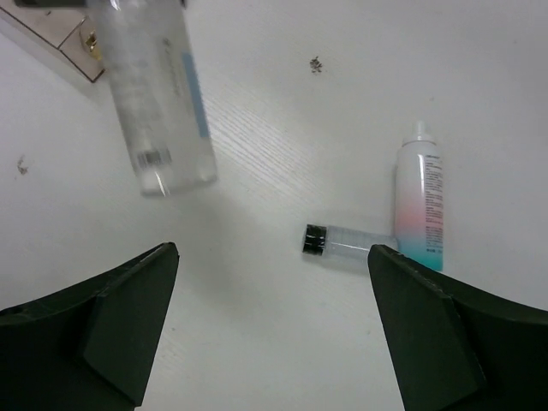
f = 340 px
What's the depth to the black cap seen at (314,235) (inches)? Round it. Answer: 13 in
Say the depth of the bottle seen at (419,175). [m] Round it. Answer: 0.33 m
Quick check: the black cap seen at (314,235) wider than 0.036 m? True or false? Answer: false
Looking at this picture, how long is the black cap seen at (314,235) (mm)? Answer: 28 mm
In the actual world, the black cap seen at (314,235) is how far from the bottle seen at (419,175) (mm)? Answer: 118 mm
